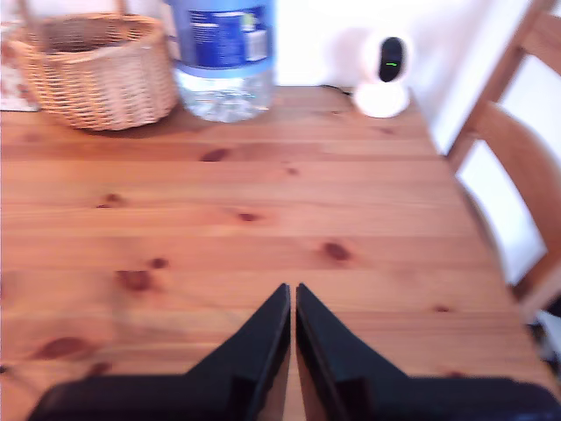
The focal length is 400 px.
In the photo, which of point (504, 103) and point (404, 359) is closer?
point (404, 359)

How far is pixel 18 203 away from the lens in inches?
18.61

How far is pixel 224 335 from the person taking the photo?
0.336m

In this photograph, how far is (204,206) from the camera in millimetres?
467

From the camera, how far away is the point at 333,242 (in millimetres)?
420

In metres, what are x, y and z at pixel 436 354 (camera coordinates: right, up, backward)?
(0.121, -0.115, -0.323)

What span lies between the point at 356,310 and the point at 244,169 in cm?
25.3

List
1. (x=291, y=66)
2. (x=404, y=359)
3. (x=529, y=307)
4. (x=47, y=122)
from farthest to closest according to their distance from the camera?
(x=291, y=66) > (x=47, y=122) > (x=529, y=307) > (x=404, y=359)

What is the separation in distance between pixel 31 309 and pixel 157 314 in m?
0.114

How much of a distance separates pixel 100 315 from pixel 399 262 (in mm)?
285

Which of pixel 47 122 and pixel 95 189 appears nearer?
pixel 95 189

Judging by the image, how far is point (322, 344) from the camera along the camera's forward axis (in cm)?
9.1

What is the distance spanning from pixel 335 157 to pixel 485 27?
1.139 feet

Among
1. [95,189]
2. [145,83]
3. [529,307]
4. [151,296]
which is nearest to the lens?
[151,296]

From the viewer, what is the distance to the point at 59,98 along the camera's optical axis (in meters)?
0.545

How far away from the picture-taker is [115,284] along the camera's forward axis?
0.379 metres

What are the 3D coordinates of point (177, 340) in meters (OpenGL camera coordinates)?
(-0.091, -0.107, -0.334)

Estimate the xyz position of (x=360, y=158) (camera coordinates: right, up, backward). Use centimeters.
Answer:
(10.2, 7.5, -54.7)

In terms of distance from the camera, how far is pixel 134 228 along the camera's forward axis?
1.437 feet

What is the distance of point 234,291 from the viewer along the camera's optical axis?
371 mm

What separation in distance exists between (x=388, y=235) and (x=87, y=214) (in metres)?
0.341

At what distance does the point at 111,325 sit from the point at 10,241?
17.6 cm
